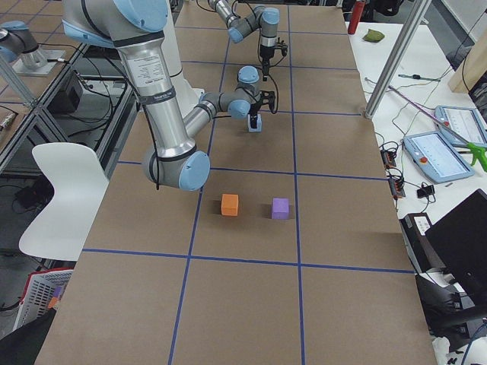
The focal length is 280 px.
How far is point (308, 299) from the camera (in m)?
0.94
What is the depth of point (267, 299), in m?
0.93
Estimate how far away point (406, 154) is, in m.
1.42
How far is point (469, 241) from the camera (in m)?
0.84
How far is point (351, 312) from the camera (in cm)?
91.1
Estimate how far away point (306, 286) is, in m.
0.96
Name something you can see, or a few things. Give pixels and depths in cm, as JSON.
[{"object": "red bottle", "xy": [358, 11], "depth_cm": 197.0}, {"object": "orange foam block", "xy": [230, 203], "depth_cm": 107.1}, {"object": "green handled grabber tool", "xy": [479, 151], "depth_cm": 132.1}, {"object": "white plastic chair", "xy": [77, 173], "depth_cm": 153.5}, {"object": "purple foam block", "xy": [281, 205], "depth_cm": 107.1}, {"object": "white perforated basket", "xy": [40, 286], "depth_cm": 163.1}]
